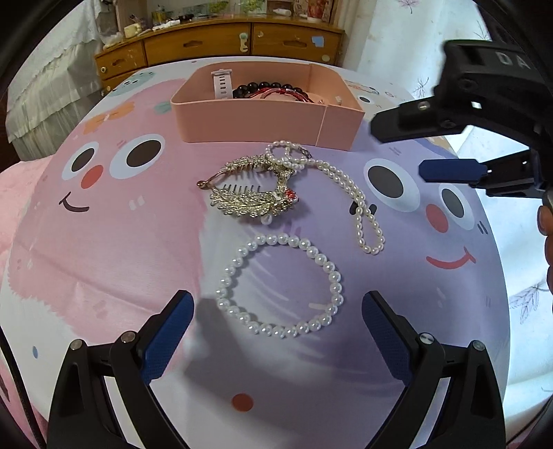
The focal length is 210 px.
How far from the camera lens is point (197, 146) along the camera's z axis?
0.604 feet

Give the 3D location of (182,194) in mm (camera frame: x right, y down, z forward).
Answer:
(-75, -32, 157)

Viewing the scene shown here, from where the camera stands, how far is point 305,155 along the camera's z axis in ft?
0.59

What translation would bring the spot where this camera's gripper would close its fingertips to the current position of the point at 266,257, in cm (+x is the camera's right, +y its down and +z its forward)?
(-0.6, -2.0, 0.8)

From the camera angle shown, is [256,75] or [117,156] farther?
[256,75]

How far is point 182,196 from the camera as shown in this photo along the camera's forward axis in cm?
15.6

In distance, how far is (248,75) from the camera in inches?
8.81

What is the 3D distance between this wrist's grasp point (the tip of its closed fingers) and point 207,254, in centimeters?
5.0

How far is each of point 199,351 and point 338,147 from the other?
20.9 cm

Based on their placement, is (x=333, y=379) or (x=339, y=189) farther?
(x=339, y=189)

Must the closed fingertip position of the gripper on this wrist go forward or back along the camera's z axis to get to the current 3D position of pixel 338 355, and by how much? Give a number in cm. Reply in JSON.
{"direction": "back", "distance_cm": 1.9}

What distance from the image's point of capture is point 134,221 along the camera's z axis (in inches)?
5.64

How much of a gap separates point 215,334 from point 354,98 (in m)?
0.23

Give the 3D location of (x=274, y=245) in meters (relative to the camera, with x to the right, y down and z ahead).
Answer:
(-0.001, 0.007, 0.143)

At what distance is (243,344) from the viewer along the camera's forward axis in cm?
11.2

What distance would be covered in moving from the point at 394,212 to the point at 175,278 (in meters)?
0.18

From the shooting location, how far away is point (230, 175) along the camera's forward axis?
0.17m

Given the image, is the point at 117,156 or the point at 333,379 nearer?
the point at 333,379

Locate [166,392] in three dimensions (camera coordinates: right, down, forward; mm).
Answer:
(-67, 98, 92)

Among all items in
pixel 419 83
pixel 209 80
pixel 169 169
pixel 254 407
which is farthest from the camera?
pixel 419 83

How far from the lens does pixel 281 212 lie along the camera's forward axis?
15.5cm

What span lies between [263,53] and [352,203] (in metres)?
0.84

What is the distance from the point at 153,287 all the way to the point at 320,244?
0.12m

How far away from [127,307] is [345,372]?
0.15 metres

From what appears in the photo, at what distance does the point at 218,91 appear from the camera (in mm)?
155

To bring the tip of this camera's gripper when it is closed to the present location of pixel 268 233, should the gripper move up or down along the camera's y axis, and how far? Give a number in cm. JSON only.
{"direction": "up", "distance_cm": 3.5}

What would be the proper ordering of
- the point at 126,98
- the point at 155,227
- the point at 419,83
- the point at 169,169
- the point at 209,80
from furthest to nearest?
the point at 419,83 → the point at 126,98 → the point at 209,80 → the point at 169,169 → the point at 155,227
